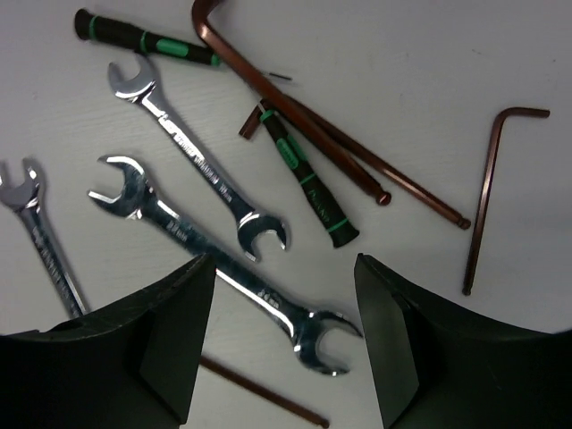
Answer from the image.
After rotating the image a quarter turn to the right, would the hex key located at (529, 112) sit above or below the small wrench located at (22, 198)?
Below
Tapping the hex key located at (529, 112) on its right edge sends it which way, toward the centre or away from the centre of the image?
Toward the centre
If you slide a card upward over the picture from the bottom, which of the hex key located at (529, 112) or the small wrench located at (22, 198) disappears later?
The hex key
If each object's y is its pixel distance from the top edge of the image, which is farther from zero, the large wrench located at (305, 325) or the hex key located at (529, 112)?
The large wrench
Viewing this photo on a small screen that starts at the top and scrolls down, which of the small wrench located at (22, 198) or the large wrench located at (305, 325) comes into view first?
The small wrench
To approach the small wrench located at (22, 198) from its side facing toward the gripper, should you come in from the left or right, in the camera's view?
Right
